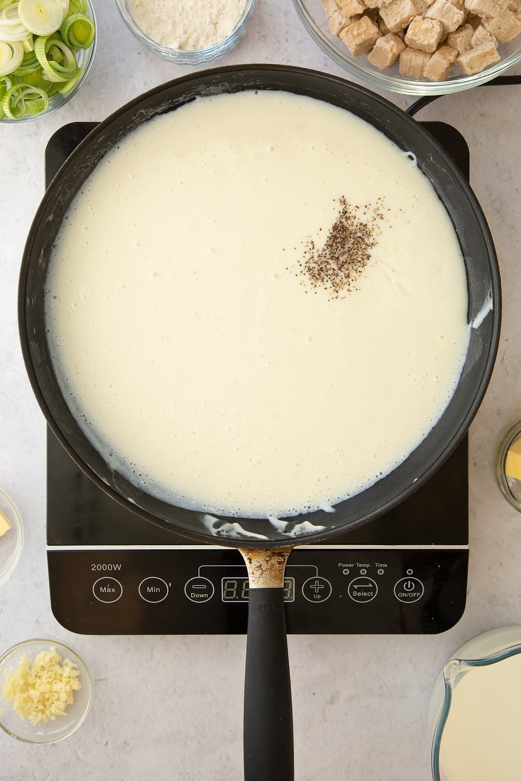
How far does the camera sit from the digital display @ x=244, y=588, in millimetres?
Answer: 515 millimetres
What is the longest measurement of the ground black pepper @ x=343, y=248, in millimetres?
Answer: 71 millimetres
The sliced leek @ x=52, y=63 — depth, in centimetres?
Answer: 47.0 centimetres
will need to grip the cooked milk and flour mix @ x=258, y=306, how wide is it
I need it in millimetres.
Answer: 266 millimetres
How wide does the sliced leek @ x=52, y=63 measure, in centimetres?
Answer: 3.2 centimetres
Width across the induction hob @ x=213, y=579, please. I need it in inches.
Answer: 11.2 inches
